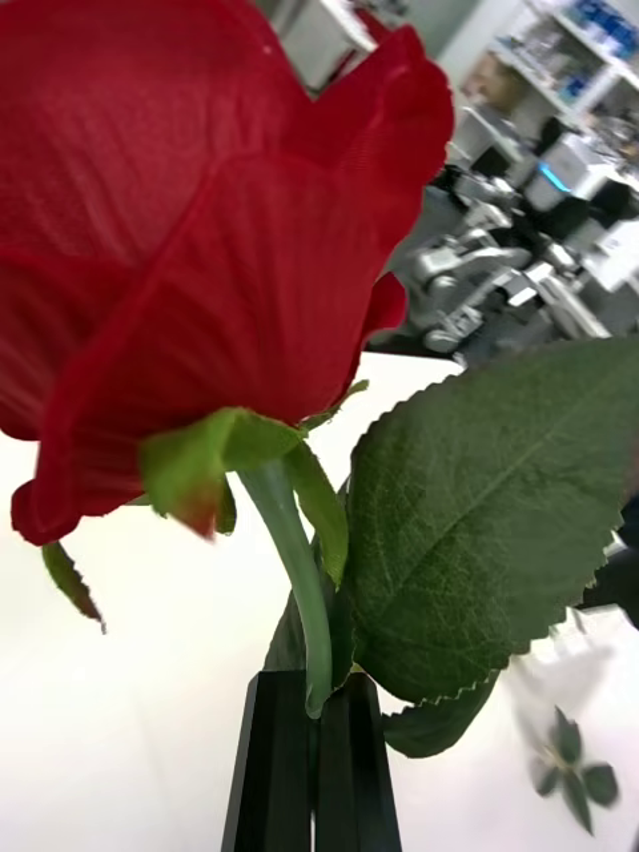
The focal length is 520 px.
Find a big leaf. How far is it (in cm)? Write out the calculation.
Position in the image: (466, 525)
Endpoints: (491, 365), (491, 670)
Apparent size = 670 − 365 = 305 px
Actual size ≈ 5.0 cm
Depth = focal length × actual size / apparent size = 520 × 5.0 / 305 = 8.5 cm
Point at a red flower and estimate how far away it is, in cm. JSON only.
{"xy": [163, 214], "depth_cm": 6.3}
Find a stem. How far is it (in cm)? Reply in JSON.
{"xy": [272, 489], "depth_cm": 8.5}
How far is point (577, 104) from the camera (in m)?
5.070
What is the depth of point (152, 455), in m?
0.070
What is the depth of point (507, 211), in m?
2.178
